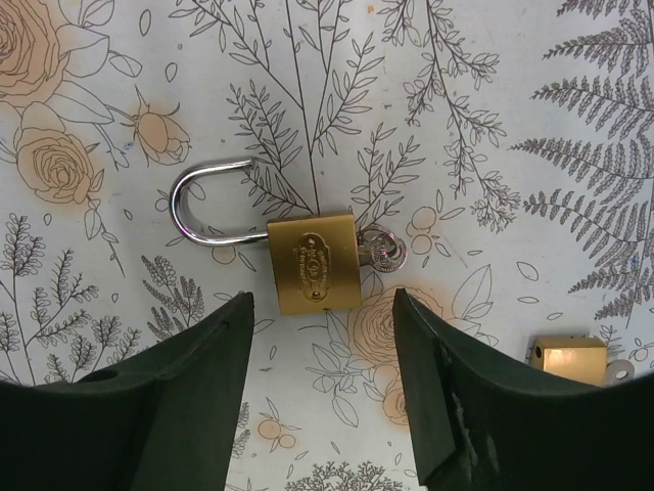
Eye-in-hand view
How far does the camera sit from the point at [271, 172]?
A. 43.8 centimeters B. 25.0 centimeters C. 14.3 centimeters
C
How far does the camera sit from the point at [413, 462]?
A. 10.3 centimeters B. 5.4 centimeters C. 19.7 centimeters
C
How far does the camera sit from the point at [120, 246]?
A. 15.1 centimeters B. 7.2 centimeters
A
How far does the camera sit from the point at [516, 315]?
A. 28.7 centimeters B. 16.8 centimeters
B
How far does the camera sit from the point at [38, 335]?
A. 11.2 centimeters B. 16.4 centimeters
B
